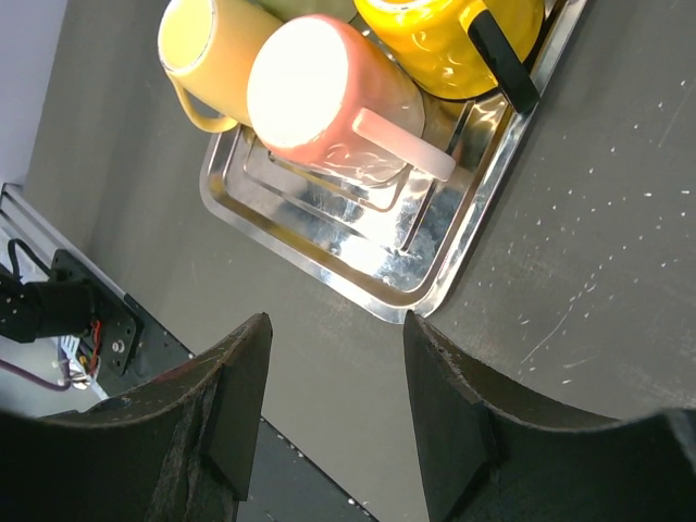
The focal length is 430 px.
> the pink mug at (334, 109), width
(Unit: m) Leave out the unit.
0.076
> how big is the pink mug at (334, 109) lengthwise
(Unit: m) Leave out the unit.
0.114
